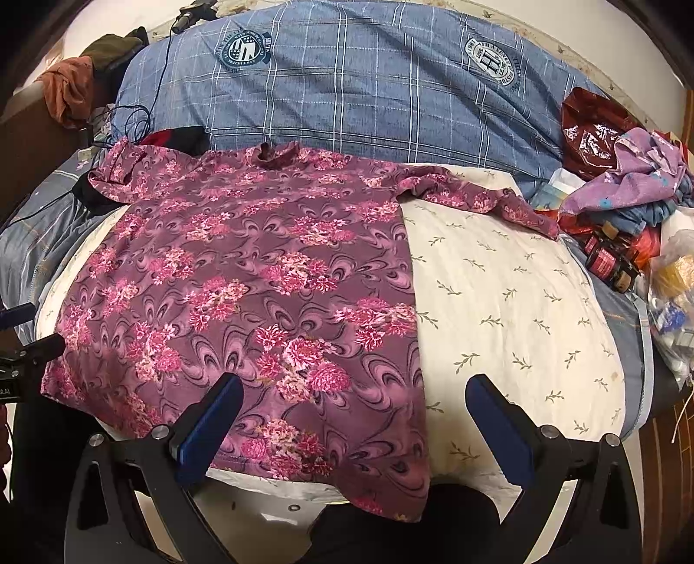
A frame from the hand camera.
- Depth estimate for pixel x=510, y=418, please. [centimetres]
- 6.7 centimetres.
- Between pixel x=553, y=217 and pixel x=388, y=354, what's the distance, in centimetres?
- 48.0 centimetres.
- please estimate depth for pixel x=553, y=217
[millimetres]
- 401 millimetres.
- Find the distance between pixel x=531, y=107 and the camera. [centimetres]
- 36.3 centimetres.
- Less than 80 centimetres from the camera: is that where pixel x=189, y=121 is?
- Yes.
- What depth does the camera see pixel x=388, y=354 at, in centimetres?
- 18.5 centimetres.
